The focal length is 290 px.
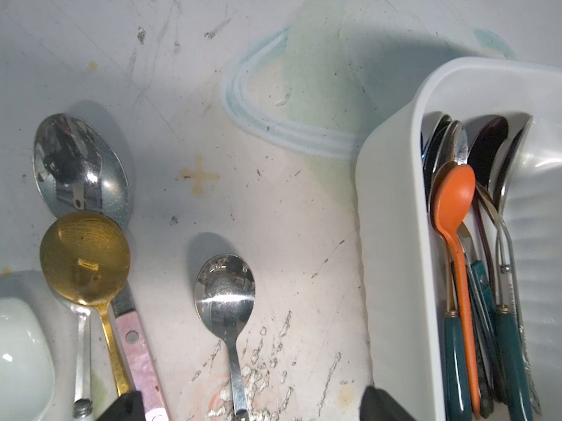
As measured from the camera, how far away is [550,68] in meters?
0.194

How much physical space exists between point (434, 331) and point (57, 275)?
0.184 m

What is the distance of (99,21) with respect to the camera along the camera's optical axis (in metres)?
0.164

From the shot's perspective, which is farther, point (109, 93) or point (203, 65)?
point (203, 65)

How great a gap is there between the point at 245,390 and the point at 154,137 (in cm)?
15.7

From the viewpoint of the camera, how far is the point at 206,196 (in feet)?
0.579

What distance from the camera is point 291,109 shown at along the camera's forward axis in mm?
203

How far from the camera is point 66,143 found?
0.423 ft

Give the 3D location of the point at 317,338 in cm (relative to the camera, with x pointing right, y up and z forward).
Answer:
(2.4, -8.2, 19.5)

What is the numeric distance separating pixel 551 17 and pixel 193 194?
0.376 meters

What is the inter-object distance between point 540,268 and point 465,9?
0.683 feet

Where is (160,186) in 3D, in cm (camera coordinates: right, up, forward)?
(-7.3, 1.3, 16.7)

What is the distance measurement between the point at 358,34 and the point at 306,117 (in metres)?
0.077

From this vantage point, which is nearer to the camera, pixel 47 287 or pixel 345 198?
pixel 47 287

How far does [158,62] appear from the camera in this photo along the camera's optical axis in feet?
0.571

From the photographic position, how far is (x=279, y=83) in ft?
0.663

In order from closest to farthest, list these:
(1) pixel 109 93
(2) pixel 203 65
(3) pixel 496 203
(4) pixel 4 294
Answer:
1. (4) pixel 4 294
2. (1) pixel 109 93
3. (2) pixel 203 65
4. (3) pixel 496 203

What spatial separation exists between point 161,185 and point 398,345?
16.4cm

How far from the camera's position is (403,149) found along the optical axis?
15.7cm

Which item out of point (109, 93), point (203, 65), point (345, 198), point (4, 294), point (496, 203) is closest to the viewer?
point (4, 294)

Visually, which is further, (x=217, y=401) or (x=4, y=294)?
(x=217, y=401)

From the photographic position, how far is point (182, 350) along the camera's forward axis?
16.3 cm

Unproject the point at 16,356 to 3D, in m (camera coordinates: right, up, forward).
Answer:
(-0.127, -0.065, 0.123)
